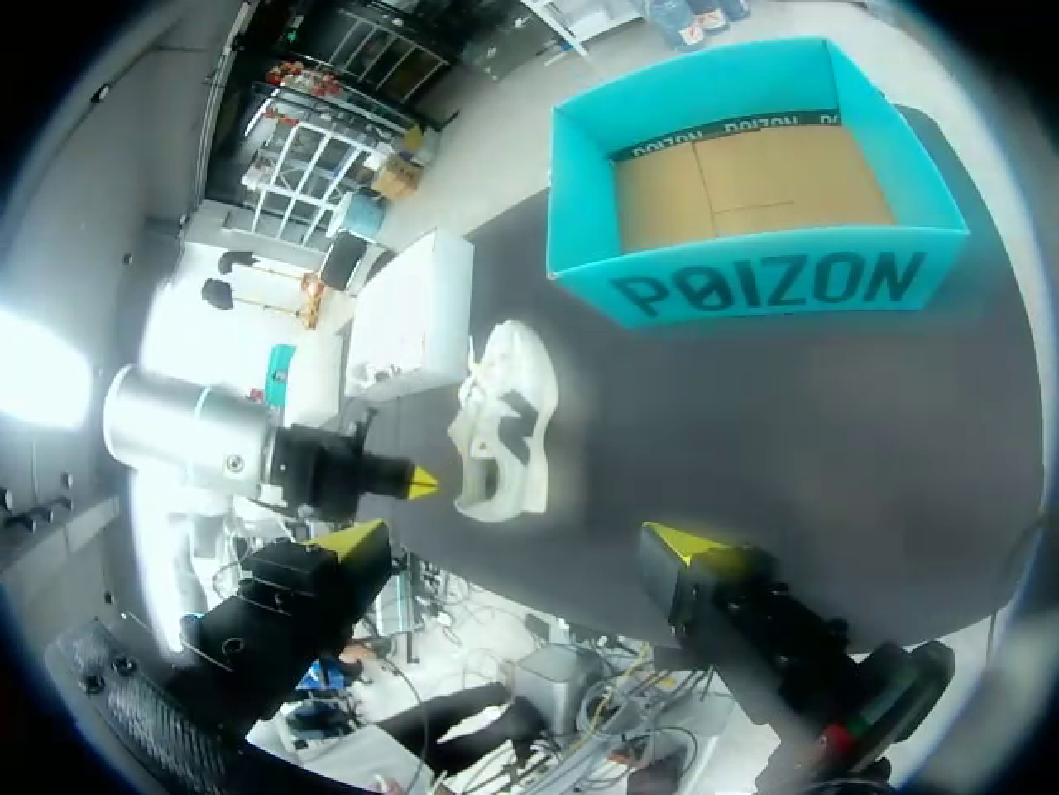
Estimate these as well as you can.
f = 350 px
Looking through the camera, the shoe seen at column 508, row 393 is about 46.4 cm away.
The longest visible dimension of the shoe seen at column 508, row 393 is 28.2 cm.
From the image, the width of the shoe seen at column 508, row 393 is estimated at 12.6 cm.
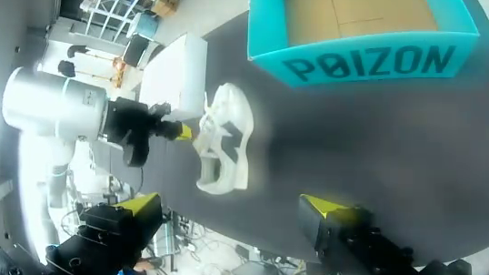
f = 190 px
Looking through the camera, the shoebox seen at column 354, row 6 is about 31.3 cm away.
